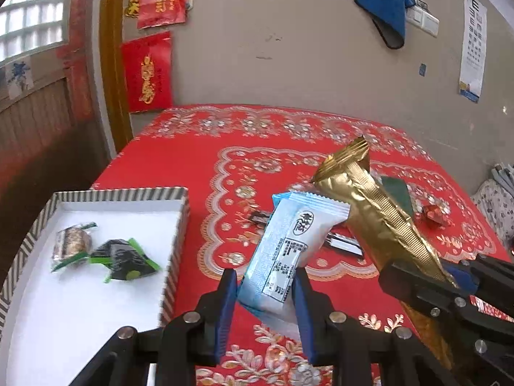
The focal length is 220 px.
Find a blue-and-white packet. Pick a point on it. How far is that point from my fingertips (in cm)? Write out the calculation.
Where the fingertips would meet: at (262, 274), depth ~ 13.1 cm
Blue-and-white packet: at (298, 228), depth ~ 11.7 cm
Ahead = object depth - fingertip depth = 11.7 - 13.1 = -1.4 cm
Right of the fingertips ~ 1.9 cm
Down from the fingertips ~ -2.9 cm
Straight-line distance = sqrt(ahead**2 + right**2 + down**2) = sqrt((-1.4)**2 + 1.9**2 + (-2.9)**2) = 3.7 cm
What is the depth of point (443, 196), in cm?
37.5
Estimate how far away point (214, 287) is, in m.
0.204
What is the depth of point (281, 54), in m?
0.530
